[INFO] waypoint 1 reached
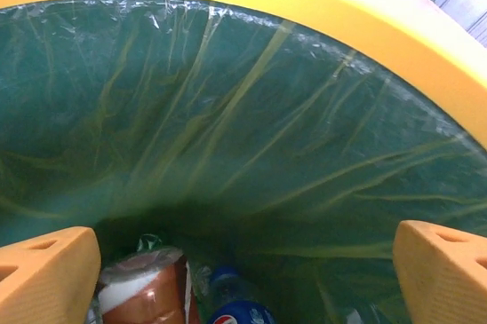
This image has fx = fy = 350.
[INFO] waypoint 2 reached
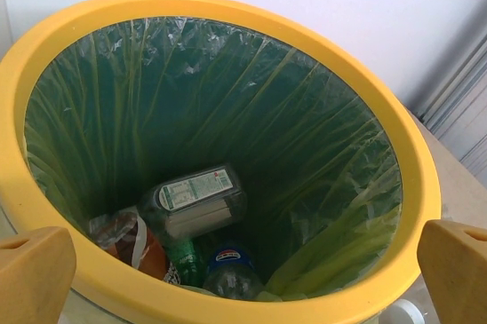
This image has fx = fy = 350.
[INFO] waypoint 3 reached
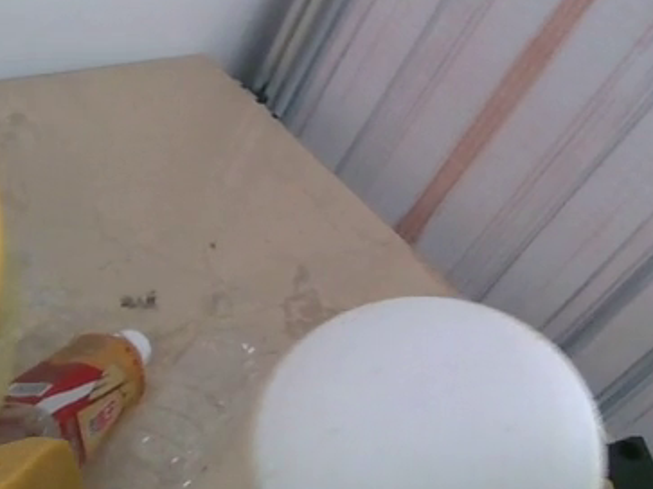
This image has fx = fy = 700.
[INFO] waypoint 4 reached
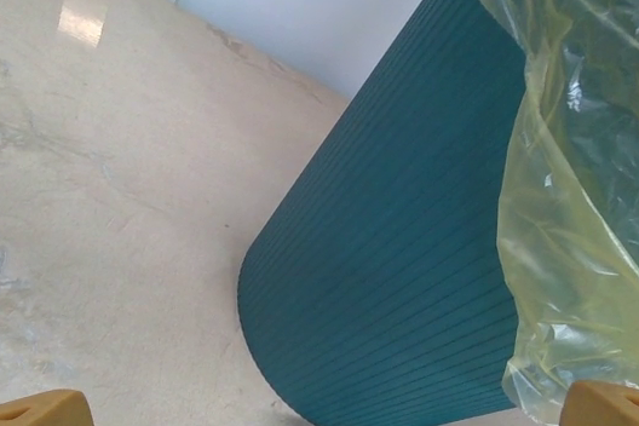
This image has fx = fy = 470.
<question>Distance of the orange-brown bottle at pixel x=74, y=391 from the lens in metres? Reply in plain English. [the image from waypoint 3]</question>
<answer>I'd say 0.394 m.</answer>
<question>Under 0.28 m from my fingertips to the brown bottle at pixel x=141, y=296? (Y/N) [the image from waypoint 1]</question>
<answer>Y.</answer>
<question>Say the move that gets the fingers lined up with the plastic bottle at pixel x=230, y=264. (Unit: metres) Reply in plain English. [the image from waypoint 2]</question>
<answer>Needs 0.012 m left and 0.224 m down to point at the plastic bottle at pixel x=230, y=264.</answer>
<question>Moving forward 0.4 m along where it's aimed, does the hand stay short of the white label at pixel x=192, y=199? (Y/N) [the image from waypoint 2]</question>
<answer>N.</answer>
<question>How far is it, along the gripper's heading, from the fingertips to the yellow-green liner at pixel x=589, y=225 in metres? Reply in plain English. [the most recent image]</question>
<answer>That'd be 0.058 m.</answer>
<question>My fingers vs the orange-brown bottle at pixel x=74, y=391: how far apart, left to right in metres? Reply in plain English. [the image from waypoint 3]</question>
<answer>Maybe 0.166 m left.</answer>
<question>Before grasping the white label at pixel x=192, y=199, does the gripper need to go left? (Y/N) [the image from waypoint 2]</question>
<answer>Y.</answer>
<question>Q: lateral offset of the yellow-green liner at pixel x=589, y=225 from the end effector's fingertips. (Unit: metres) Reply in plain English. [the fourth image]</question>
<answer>Best guess: 0.080 m right.</answer>
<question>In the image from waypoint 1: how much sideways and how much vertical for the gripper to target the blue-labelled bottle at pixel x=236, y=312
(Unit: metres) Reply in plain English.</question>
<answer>About 0.004 m left and 0.179 m down.</answer>
